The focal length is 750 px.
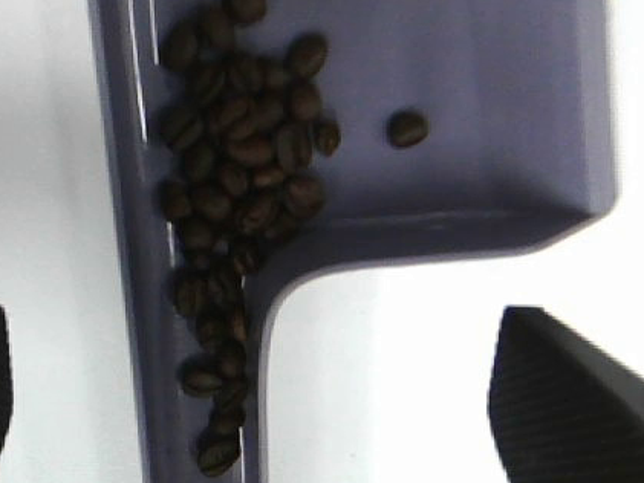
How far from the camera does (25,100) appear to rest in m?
0.17

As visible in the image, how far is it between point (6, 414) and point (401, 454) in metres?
0.14

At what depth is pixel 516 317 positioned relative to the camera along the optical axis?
118mm

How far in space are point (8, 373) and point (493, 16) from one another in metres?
0.14

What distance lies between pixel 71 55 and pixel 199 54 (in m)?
0.03

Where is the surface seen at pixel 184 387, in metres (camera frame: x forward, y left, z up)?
(0.206, 0.037, -0.039)

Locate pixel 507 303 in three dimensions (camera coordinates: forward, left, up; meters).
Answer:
(0.221, -0.052, -0.017)

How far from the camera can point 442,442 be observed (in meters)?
0.23

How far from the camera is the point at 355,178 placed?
198mm

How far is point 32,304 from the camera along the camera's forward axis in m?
0.19

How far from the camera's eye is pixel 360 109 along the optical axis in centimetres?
19.2

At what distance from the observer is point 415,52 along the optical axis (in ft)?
0.62

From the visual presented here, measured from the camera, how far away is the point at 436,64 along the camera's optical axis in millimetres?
193

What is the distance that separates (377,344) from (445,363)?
2.2 centimetres

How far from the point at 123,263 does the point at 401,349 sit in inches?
3.19

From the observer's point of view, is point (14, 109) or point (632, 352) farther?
point (632, 352)

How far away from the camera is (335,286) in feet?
0.68

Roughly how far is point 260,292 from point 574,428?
11.0cm

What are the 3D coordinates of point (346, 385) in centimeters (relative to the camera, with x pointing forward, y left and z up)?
(21.9, -0.7, -4.0)
